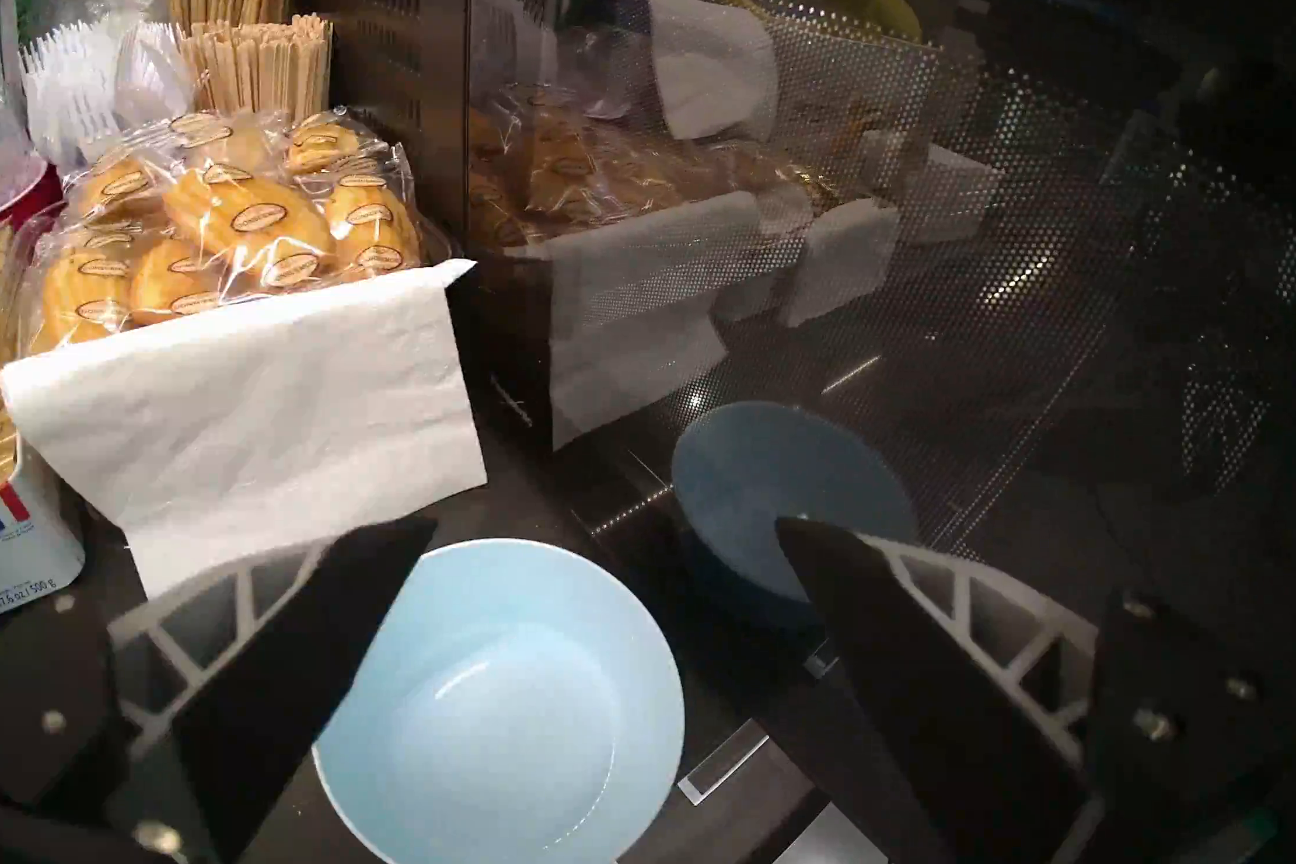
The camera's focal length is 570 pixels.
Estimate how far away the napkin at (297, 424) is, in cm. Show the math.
True size: about 16.3 cm
Edge pixels: (68, 483), (464, 382)
Apparent size = sqrt((464 - 68)^2 + (483 - 382)^2) = 409 px
Distance from the camera = focal length * true size / apparent size = 570 * 16.3 / 409 = 22.7 cm
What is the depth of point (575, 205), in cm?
21.8
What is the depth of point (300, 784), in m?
0.18
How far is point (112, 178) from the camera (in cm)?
23.8
